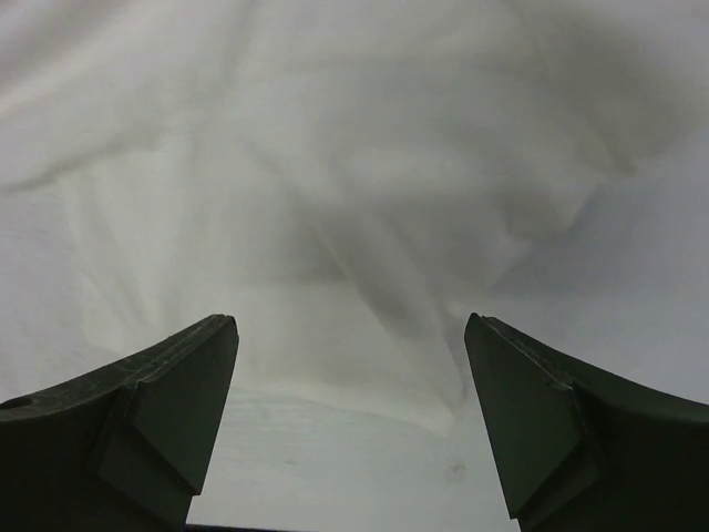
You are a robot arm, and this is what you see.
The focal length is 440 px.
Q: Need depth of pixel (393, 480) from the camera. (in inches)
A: 9.2 inches
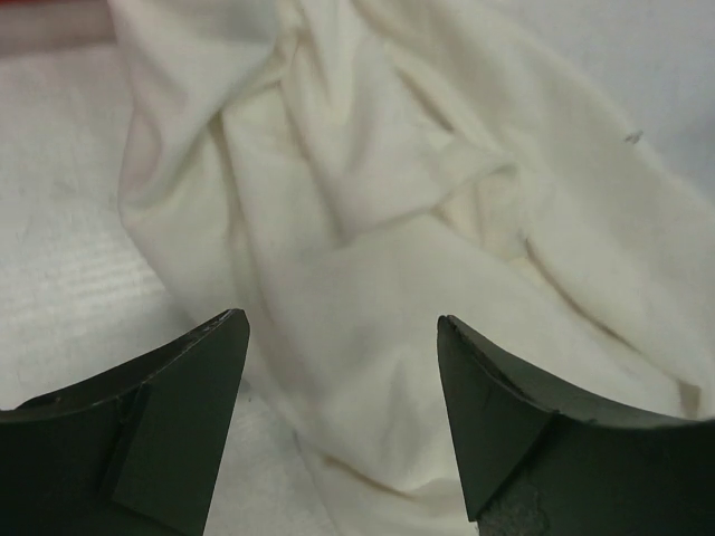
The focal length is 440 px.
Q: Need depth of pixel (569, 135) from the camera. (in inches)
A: 10.6 inches
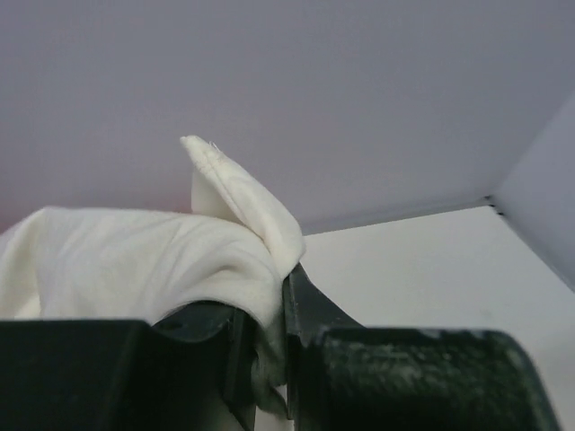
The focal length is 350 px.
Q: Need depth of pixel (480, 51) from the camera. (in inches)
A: 21.5 inches
